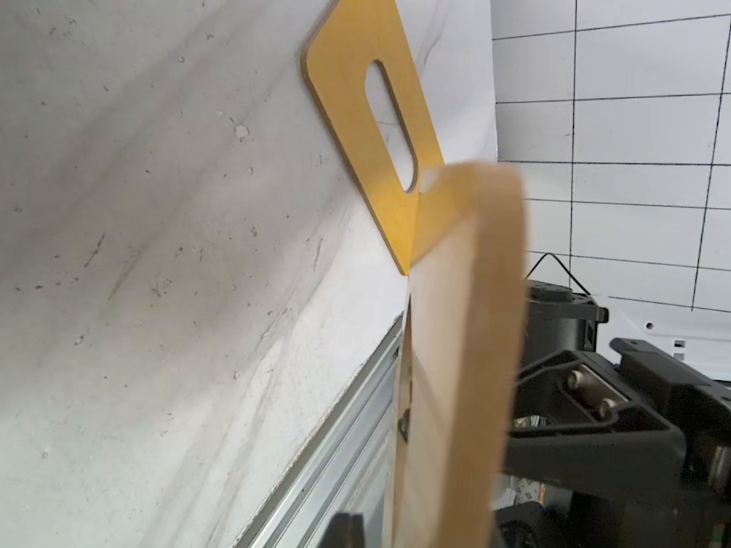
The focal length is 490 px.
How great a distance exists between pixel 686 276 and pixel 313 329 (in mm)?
597

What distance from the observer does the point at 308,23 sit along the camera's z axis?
28.1 cm

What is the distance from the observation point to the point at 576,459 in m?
0.141

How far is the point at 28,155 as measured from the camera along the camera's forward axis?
0.537 ft

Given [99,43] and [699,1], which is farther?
[699,1]

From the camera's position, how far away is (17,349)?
16.7 centimetres

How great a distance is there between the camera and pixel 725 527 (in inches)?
5.74

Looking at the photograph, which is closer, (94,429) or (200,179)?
(94,429)

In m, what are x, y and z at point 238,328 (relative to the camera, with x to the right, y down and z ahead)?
(-0.065, 0.026, 0.259)

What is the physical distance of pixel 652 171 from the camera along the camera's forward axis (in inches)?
24.89

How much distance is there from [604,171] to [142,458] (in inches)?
25.50

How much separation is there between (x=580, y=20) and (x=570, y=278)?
34.4 cm

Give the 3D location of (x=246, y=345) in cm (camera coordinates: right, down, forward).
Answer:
(-6.2, 3.5, 26.6)

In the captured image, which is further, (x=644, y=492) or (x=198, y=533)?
(x=198, y=533)

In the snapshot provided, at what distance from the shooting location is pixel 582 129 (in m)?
0.650

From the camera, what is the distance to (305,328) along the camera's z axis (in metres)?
0.312

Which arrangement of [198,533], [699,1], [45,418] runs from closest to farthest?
[45,418] < [198,533] < [699,1]

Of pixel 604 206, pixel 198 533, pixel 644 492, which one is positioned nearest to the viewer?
pixel 644 492

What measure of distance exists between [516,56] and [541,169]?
0.500ft

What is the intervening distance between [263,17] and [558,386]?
0.216 metres

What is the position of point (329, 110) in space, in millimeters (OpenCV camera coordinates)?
(-22, -96, 302)

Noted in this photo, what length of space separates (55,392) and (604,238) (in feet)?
2.290

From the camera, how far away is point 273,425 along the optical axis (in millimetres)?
293
